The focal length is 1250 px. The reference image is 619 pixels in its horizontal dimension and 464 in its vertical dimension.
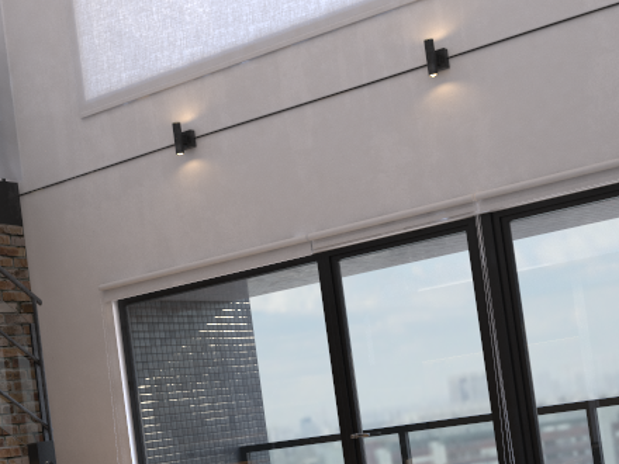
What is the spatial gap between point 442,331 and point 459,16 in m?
1.62

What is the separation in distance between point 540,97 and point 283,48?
162cm

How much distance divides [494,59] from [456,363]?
61.4 inches

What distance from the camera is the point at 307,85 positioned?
7044 millimetres

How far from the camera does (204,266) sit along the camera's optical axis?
7.39 metres

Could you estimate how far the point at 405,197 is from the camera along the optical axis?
21.8ft

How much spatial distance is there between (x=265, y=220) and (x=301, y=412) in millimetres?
1117

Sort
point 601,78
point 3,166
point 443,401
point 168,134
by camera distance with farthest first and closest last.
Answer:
point 3,166 → point 168,134 → point 443,401 → point 601,78

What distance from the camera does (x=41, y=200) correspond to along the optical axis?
26.9 feet

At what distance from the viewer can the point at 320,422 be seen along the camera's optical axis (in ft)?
22.8

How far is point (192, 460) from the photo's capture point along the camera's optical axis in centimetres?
747

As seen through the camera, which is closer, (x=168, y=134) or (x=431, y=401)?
(x=431, y=401)

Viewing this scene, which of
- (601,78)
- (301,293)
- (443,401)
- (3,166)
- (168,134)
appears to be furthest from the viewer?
(3,166)

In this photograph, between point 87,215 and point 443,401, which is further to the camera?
point 87,215

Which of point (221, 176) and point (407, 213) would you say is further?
point (221, 176)

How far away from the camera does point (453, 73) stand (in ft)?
21.4

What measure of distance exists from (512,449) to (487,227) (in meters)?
1.14

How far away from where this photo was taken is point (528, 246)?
6305 mm

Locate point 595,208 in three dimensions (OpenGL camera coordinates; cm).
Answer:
(140, 11, -611)

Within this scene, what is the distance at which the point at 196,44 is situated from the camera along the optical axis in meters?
7.51

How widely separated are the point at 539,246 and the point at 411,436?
1.24 metres

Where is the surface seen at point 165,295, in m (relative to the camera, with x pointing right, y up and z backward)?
(-0.88, -0.39, -7.63)

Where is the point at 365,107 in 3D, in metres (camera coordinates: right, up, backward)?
(0.30, 0.66, -6.82)
